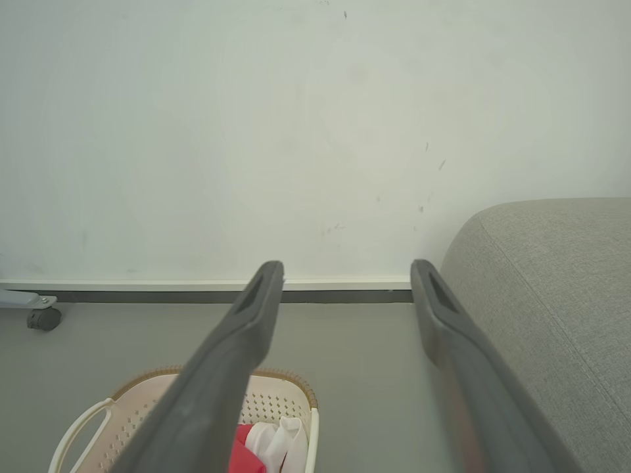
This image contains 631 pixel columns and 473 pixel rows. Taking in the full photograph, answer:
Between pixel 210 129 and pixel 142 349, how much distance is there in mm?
484

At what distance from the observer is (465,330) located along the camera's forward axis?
2.95 inches

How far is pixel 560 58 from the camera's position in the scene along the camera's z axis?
491 mm

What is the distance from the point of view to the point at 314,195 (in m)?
0.66

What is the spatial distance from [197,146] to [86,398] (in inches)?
20.46

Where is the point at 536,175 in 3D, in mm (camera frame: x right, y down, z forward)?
(422, -119, 580)

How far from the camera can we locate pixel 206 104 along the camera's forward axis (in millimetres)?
611

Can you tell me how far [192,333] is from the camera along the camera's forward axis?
0.75 meters

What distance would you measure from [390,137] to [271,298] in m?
0.55

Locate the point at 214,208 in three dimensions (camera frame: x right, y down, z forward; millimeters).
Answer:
(-207, -56, 707)

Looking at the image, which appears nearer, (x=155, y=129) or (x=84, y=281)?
(x=155, y=129)

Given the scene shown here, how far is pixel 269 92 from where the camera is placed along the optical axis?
58.7cm

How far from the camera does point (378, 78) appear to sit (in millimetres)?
551

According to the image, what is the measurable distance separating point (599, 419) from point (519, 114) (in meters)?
0.51

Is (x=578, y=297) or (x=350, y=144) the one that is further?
(x=350, y=144)

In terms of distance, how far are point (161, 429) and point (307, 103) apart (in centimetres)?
58.8

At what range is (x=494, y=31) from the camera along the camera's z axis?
493mm

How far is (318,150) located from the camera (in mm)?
621

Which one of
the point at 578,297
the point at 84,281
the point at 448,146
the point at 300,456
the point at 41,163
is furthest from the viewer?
the point at 84,281

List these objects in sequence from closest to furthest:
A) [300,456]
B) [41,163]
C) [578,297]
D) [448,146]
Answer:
[578,297]
[300,456]
[448,146]
[41,163]

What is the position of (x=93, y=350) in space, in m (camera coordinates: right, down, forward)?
(-0.484, 0.250, 0.737)

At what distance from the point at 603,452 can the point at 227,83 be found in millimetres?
674
